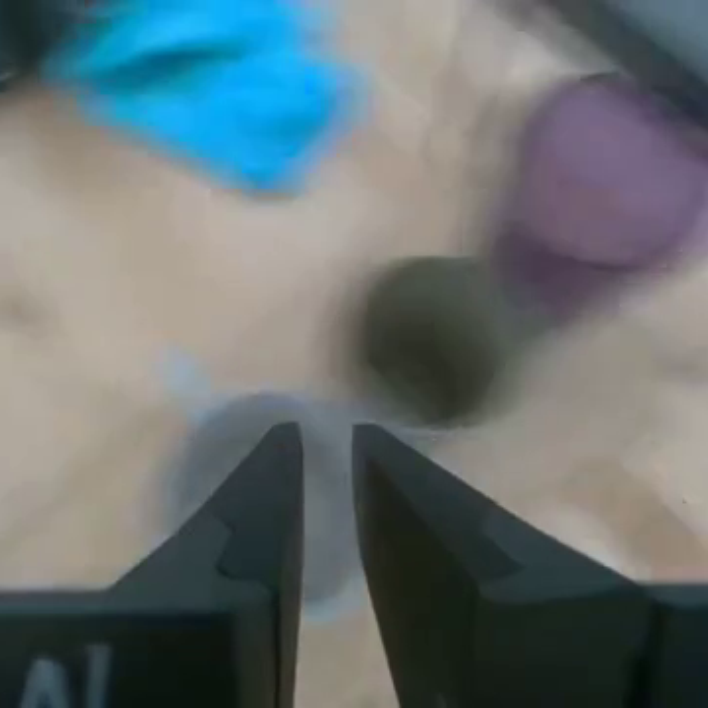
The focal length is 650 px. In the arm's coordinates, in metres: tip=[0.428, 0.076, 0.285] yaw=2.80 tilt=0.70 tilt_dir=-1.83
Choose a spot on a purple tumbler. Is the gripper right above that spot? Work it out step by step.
Purple tumbler: at (616, 174)
Where the gripper would land: (326, 549)
Error right in the picture ≈ 0.114 m
Error up in the picture ≈ 0.131 m
Picture right, in the arm's axes = (cos(yaw), sin(yaw)) = (cos(2.80), sin(2.80)) = (-0.942, 0.335)
Picture up, in the arm's axes = (-sin(yaw), cos(yaw)) = (-0.335, -0.942)
Move = error right * picture right + error up * picture up = 0.114 * (-0.942, 0.335) + 0.131 * (-0.335, -0.942) = (-0.151, -0.085) m
Goal = tip + move = (0.428, 0.076) + (-0.151, -0.085) = (0.277, -0.009) m
Distance to move = sqrt((-0.151)^2 + (-0.085)^2) = 0.173 m
Lined up (within 0.02 m)? 0.173 >= 0.02, so no
